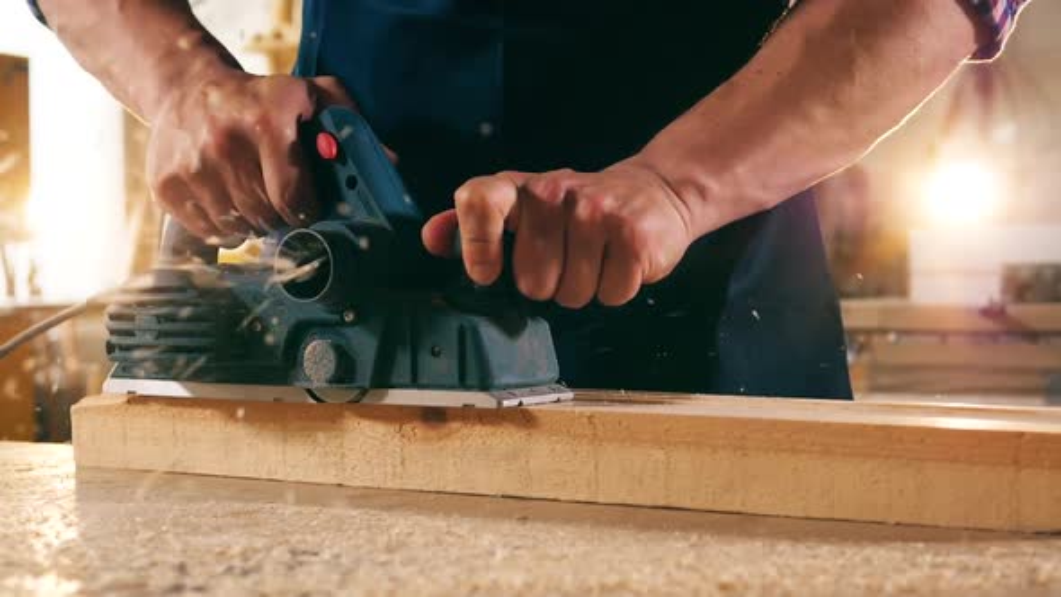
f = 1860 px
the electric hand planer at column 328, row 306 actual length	27.0 cm
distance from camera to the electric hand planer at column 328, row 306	115.7 cm
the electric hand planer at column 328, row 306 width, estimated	18.1 cm
